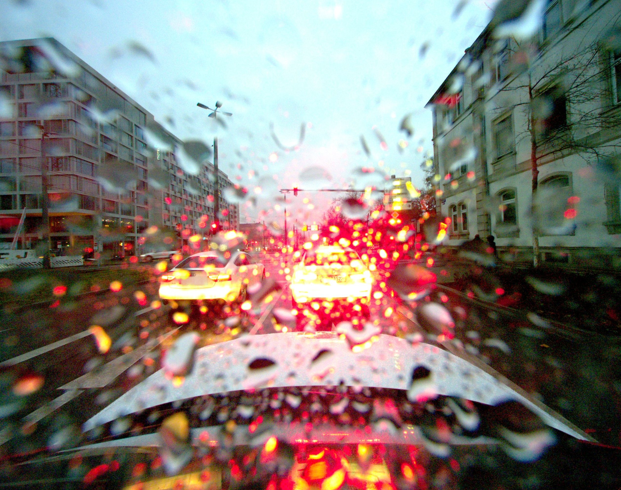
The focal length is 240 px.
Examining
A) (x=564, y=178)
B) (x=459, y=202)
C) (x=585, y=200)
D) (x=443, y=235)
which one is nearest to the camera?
(x=585, y=200)

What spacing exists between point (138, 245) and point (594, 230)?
67.6 meters

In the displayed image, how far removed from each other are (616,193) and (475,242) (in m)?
5.18

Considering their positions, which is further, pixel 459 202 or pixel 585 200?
pixel 459 202

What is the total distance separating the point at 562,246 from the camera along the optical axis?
9.19 meters

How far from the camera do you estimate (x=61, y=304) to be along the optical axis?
6.55m

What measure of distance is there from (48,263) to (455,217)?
34.2m

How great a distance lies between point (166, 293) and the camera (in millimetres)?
5165

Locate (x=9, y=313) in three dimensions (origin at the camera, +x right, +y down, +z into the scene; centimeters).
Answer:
(-687, 155, 550)

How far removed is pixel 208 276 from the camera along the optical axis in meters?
5.29

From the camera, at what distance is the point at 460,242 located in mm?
15559

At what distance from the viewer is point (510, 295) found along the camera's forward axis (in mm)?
5576

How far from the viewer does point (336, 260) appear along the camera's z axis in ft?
16.4

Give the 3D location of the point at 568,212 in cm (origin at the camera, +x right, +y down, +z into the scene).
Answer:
(985, -123, 896)

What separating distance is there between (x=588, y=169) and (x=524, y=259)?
4279 millimetres

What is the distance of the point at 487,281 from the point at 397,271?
6.24m

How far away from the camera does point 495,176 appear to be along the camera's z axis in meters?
12.4

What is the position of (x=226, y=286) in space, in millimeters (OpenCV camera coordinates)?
(-1874, 917, 5346)

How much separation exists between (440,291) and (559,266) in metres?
6.04

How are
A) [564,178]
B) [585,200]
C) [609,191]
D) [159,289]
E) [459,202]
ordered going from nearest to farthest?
[159,289], [609,191], [585,200], [564,178], [459,202]

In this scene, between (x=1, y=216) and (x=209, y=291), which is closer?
(x=209, y=291)

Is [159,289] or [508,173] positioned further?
[508,173]

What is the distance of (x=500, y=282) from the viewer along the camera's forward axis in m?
5.93
